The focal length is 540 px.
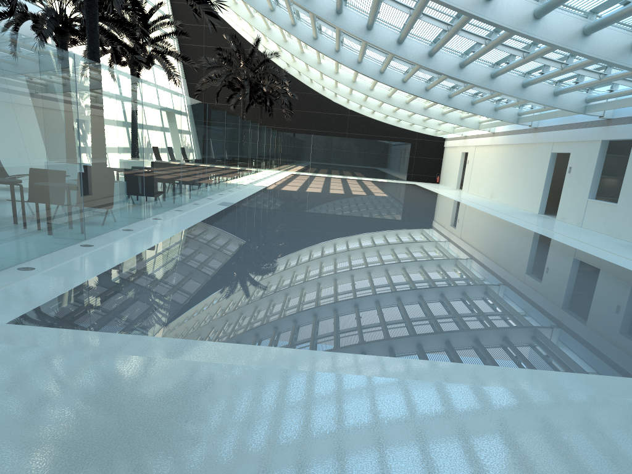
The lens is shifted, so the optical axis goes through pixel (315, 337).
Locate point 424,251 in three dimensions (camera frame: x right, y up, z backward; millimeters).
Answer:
(2101, 1661, -10435)

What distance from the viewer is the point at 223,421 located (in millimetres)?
3346

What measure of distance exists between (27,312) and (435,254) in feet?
23.8

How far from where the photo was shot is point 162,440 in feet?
10.1

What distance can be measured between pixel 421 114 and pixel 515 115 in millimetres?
6706

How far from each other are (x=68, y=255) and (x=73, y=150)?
164 centimetres

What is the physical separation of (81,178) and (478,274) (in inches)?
250

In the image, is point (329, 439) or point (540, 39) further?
point (540, 39)

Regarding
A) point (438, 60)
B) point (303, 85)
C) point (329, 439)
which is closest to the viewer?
point (329, 439)

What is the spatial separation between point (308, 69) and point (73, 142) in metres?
27.3

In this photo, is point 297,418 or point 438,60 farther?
point 438,60

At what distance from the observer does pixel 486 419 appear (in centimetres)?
366

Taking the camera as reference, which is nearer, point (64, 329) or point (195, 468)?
point (195, 468)

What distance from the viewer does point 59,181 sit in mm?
7518

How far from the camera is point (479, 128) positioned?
27.2 metres

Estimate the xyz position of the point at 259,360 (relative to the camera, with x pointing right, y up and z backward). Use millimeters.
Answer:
(-463, -193, -4410)

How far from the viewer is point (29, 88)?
6604 millimetres

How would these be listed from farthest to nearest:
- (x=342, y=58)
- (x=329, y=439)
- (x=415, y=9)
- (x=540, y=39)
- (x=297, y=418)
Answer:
1. (x=342, y=58)
2. (x=415, y=9)
3. (x=540, y=39)
4. (x=297, y=418)
5. (x=329, y=439)

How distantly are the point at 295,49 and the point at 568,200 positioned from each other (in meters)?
15.7

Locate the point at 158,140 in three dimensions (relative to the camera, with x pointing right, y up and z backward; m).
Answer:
(-3.39, 4.23, -11.58)

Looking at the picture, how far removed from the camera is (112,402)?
3471mm

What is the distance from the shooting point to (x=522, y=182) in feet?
75.1

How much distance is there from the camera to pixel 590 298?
7706mm
